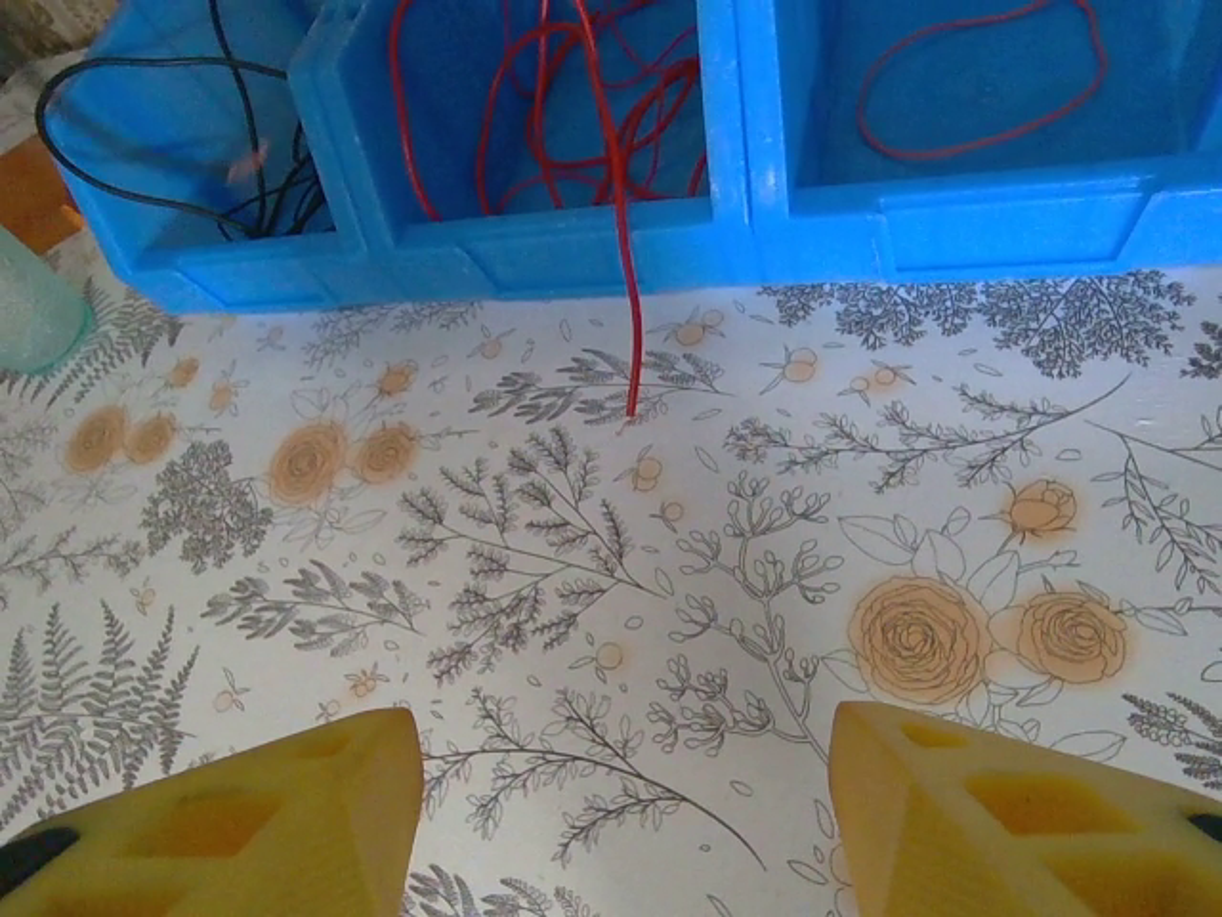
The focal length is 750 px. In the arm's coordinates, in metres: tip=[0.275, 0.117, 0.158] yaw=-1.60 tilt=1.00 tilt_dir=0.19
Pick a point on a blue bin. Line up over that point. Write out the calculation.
Blue bin: at (1114, 190)
Where the gripper would land: (784, 821)
Error right in the picture ≈ 0.120 m
Error up in the picture ≈ 0.153 m
Picture right, in the arm's axes = (cos(yaw), sin(yaw)) = (cos(-1.60), sin(-1.60)) = (-0.029, -1.000)
Picture up, in the arm's axes = (-sin(yaw), cos(yaw)) = (1.000, -0.029)
Move = error right × picture right + error up × picture up = 0.120 × (-0.029, -1.000) + 0.153 × (1.000, -0.029) = (0.150, -0.124) m
Goal = tip + move = (0.275, 0.117) + (0.150, -0.124) = (0.425, -0.007) m
Length of the move = √(0.150² + (-0.124)²) = 0.195 m
Lined up before moving (within 0.02 m)? 0.195 ≥ 0.02, so no
